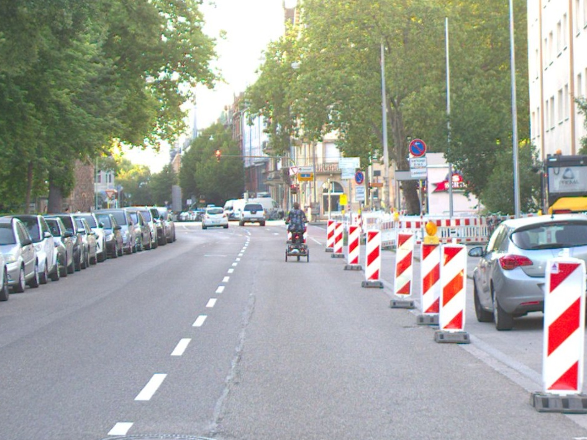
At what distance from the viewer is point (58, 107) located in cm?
7481

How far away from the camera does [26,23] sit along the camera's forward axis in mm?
59008

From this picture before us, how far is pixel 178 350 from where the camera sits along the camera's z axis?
78.2 ft

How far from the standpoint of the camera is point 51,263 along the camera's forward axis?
44312 mm

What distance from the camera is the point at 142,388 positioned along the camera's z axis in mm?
18425

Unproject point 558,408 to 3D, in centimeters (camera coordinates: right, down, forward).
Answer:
(206, 146, 1654)

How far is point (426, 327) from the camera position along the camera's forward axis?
2858 cm

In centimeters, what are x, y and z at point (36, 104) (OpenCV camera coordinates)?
(-874, -390, 7239)

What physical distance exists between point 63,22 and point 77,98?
1414 centimetres

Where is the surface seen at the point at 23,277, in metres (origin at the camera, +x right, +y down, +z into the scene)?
(-4.89, 1.03, 38.49)

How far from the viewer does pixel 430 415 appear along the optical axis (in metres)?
16.2

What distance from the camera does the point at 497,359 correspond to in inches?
888

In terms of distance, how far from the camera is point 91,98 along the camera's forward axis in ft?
243
